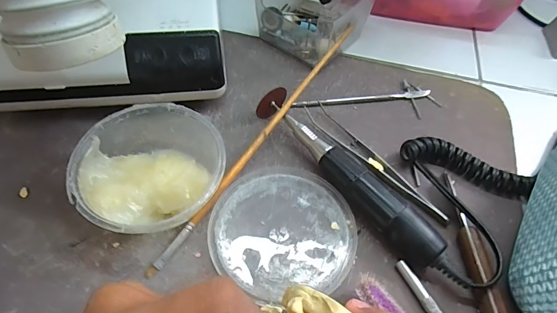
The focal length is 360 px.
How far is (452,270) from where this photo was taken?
24.0 cm

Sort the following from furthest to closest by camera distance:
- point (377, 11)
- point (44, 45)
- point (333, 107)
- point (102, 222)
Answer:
point (377, 11) → point (333, 107) → point (102, 222) → point (44, 45)

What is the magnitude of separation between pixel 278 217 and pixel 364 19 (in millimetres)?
233

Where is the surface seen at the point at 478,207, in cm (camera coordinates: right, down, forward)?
(15.7, 4.0, 28.6)

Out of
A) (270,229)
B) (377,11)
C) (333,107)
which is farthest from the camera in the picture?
(377,11)

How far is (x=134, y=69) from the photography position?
28.2 cm

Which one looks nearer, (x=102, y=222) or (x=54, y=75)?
(x=102, y=222)

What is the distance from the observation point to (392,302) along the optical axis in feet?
0.730

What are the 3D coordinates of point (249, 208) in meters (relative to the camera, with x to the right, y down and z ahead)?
(-0.022, 0.039, 0.274)

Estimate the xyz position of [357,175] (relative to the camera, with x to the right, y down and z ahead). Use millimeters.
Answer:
(58, 14, 267)

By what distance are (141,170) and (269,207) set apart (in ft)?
0.319

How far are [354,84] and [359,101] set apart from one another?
24mm

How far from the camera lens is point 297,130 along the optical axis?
11.72 inches

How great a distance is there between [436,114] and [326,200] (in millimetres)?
144

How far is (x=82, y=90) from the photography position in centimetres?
28.5

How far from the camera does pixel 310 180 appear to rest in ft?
0.949

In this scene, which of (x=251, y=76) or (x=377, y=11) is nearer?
(x=251, y=76)

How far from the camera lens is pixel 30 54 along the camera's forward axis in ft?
0.618

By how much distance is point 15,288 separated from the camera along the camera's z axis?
233mm

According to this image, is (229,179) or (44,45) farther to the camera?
(229,179)

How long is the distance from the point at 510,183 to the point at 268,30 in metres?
0.261

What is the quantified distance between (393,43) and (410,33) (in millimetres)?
32

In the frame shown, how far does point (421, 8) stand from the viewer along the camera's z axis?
1.339 feet
